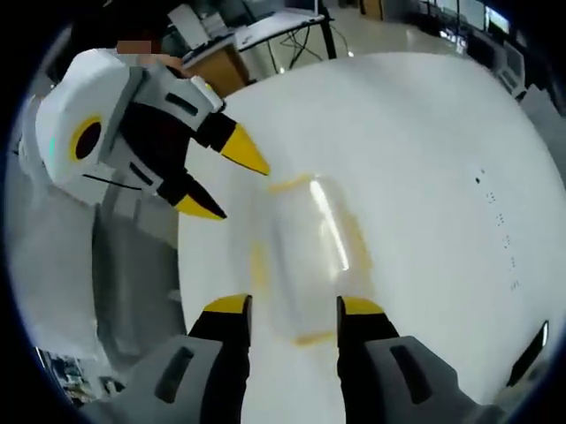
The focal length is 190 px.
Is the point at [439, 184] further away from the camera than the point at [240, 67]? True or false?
false
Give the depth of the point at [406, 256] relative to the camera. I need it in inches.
roughly 8.4 in
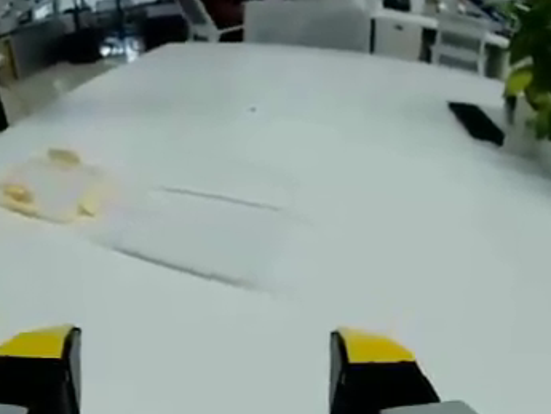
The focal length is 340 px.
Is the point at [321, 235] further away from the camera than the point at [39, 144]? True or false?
false
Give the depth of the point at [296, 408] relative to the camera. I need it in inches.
roughly 7.9 in
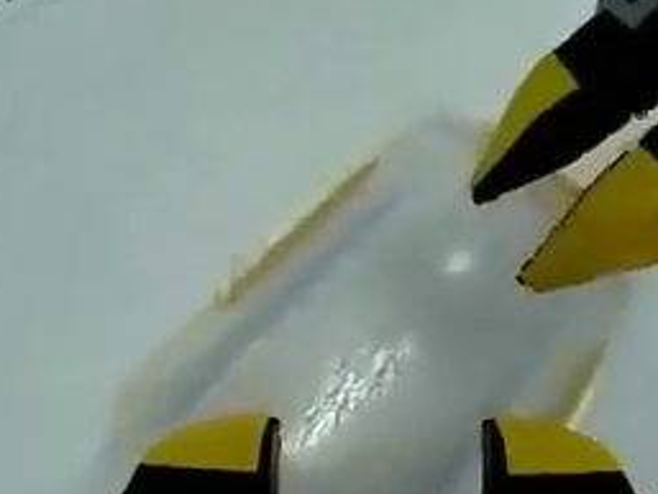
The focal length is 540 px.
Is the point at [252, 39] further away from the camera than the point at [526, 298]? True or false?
true
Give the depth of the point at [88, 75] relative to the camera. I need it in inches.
roughly 10.6 in
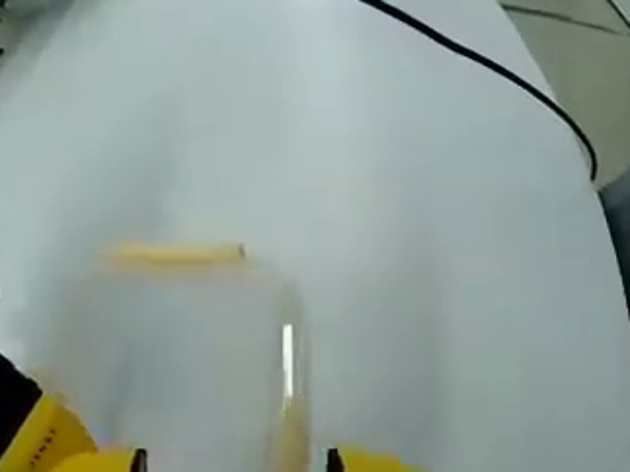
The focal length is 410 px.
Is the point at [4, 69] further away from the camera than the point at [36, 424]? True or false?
true
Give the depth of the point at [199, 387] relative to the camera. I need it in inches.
roughly 7.9 in
